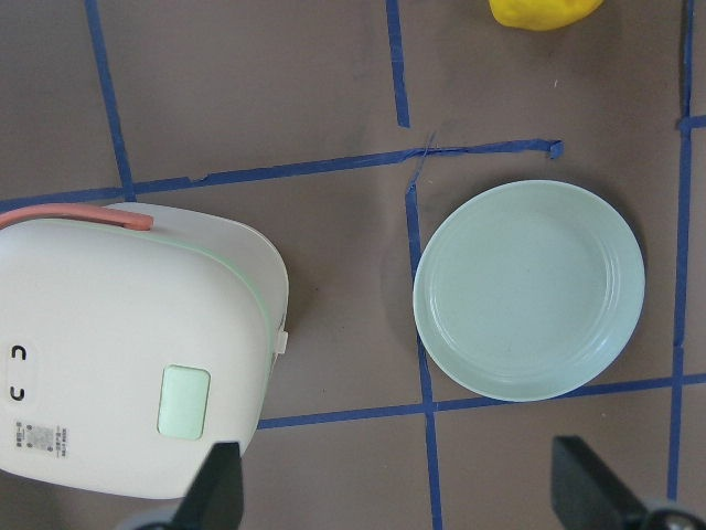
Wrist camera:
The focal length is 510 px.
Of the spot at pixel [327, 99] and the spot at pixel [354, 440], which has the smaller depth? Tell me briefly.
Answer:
Looks like the spot at pixel [327, 99].
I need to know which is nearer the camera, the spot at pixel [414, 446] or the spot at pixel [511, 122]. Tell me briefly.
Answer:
That would be the spot at pixel [511, 122].
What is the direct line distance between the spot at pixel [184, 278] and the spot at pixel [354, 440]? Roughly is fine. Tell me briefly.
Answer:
About 289 millimeters, straight-line.
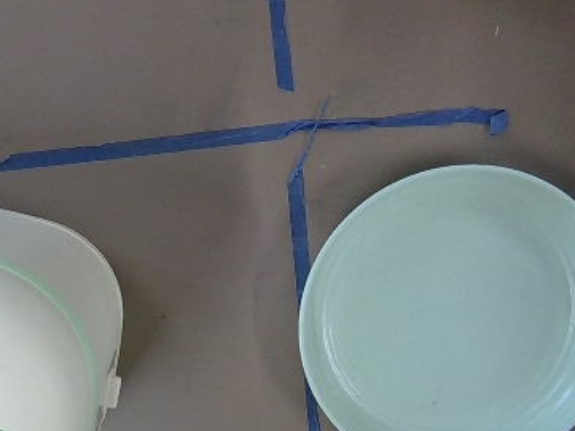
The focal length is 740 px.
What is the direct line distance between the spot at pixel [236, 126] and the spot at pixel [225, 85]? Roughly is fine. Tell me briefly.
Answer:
About 26 millimeters, straight-line.
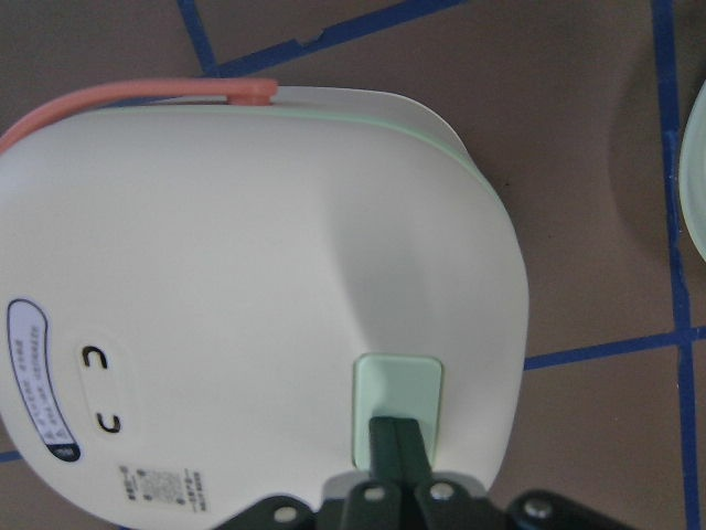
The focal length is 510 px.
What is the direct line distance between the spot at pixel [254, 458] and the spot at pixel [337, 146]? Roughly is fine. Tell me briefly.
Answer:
About 102 millimeters, straight-line.
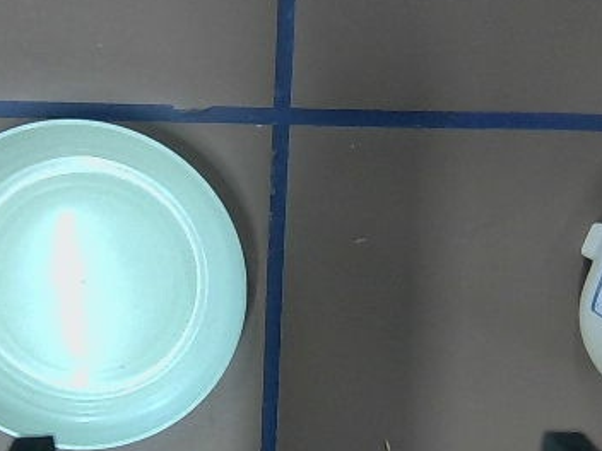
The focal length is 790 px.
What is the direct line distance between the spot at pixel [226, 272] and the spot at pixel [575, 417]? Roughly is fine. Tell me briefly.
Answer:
About 239 millimeters, straight-line.
